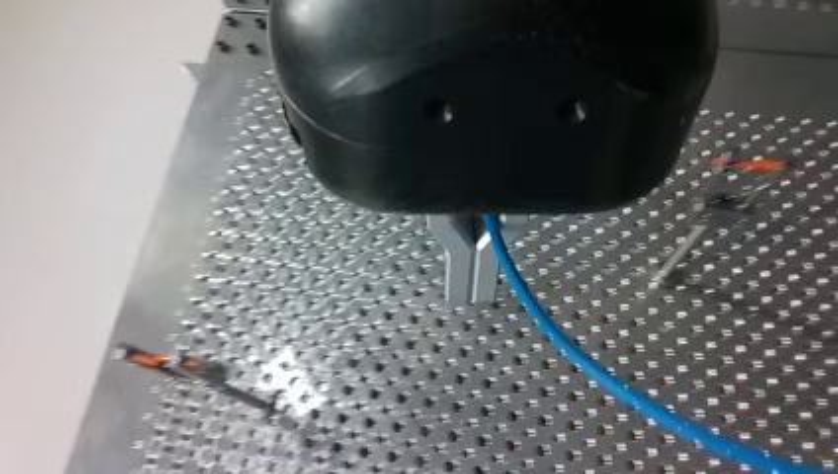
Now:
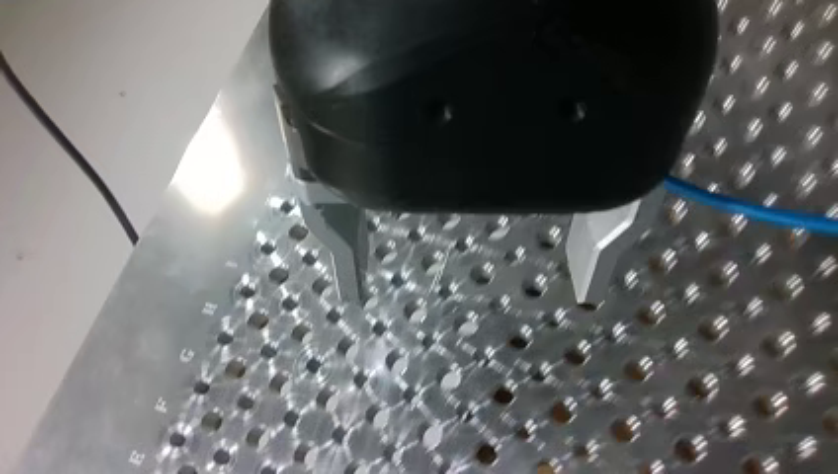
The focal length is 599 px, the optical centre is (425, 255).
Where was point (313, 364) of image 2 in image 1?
out of view
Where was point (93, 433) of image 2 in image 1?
out of view
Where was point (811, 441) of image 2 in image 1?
out of view
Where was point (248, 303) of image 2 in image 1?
out of view
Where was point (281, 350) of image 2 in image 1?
out of view
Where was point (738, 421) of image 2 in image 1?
out of view
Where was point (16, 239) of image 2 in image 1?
out of view
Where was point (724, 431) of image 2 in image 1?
out of view
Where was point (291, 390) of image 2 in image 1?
out of view
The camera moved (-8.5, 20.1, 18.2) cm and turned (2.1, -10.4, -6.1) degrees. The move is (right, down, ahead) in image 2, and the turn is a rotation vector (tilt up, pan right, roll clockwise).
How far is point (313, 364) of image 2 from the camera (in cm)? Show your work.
Same point in image 1: out of view, so can't triangulate
Depth ≈ 22.6 cm
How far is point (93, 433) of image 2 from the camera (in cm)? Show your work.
Same point in image 1: out of view, so can't triangulate
Depth ≈ 23.4 cm
